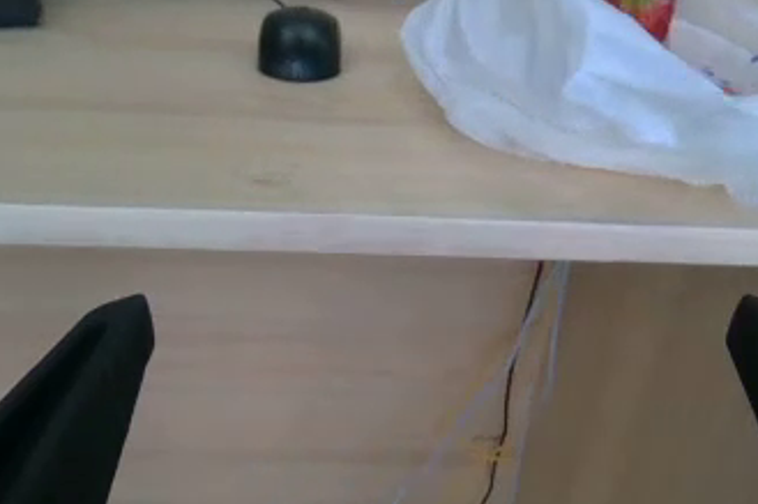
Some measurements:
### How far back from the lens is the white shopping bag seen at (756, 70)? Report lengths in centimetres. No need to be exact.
53 cm.

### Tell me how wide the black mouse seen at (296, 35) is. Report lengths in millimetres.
50 mm.

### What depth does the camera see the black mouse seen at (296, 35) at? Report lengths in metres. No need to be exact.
0.47 m.

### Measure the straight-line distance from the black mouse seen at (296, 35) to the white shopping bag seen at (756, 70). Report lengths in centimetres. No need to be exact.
32 cm.

